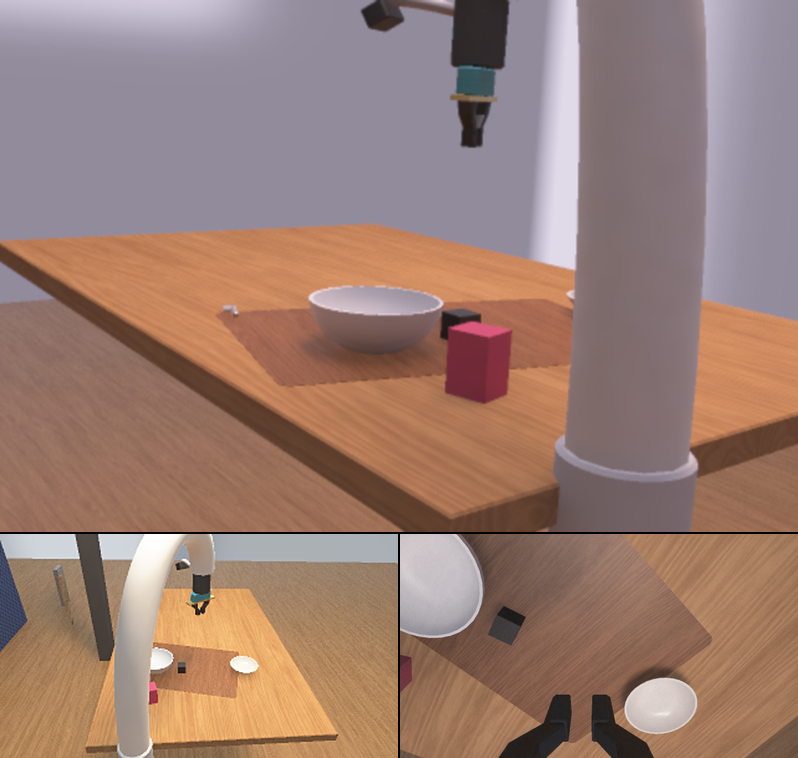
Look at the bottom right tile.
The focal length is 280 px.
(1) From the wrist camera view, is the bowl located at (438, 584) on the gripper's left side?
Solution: Yes.
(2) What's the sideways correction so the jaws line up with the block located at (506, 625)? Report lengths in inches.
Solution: Left: 3.7 in.
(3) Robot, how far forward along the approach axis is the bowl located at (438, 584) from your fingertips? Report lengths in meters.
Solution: Around 0.186 m.
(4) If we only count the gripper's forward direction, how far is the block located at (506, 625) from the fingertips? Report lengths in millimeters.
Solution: Around 161 mm.
